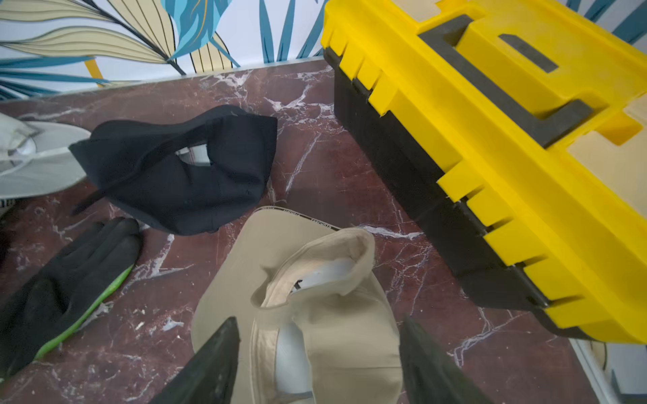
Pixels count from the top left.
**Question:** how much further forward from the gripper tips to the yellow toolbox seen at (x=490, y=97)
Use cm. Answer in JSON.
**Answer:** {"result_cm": 11.7}

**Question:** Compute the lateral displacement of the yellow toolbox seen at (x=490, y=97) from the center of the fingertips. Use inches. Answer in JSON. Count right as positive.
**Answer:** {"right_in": 4.9}

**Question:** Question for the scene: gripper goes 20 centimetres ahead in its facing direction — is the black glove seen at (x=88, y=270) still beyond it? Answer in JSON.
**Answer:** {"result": false}

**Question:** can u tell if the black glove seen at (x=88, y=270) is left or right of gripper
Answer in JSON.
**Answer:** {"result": "left"}

